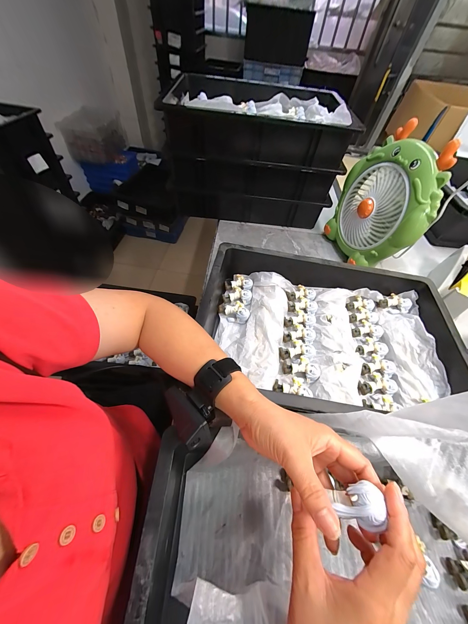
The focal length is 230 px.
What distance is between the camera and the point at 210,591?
0.191 m

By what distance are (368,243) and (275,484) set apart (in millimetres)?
510

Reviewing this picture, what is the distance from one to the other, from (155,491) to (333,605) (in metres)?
0.168

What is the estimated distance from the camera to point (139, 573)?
202 mm

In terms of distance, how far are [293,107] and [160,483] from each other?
90.3 cm

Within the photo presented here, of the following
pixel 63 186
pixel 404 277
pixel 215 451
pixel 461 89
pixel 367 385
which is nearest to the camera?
pixel 215 451

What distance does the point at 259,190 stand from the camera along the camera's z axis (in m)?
0.605

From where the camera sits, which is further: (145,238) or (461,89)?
(145,238)

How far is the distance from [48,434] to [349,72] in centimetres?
235.8

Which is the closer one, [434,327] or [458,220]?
[434,327]

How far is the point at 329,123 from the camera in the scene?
0.470 meters

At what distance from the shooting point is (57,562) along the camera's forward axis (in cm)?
16.8

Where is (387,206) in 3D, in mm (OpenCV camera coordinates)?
(318, -218, 475)

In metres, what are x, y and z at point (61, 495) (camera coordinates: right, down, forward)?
(-0.136, 0.146, 0.182)

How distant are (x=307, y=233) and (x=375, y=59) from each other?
1415mm

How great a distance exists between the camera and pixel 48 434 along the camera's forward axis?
0.612 ft

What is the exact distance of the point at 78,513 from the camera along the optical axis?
18.8cm

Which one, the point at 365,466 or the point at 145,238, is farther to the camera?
the point at 145,238

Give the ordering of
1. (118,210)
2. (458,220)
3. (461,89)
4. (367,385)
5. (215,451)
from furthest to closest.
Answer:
(118,210) → (461,89) → (458,220) → (367,385) → (215,451)

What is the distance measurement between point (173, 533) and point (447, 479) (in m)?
0.321

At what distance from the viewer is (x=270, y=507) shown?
0.982 ft

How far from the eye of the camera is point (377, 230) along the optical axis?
0.496 meters

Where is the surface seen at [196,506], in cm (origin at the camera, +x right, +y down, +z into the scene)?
(-4.9, 24.9, 29.4)
